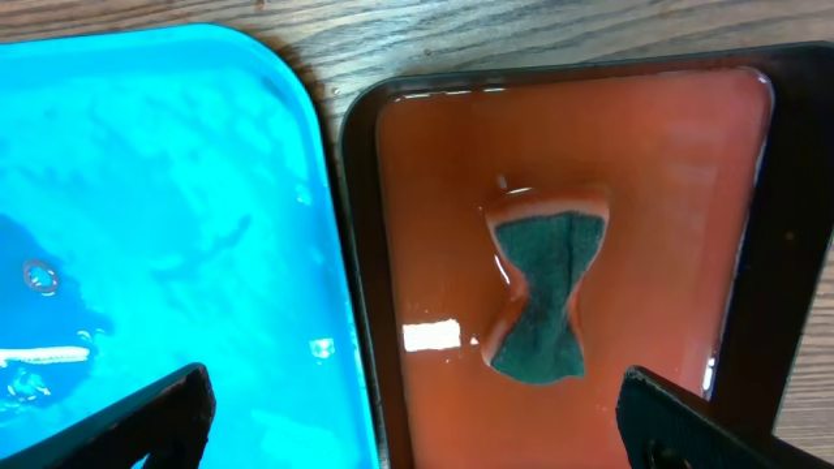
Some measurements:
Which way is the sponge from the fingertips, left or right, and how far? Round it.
Right 2 inches
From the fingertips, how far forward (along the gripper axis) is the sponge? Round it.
~4 inches
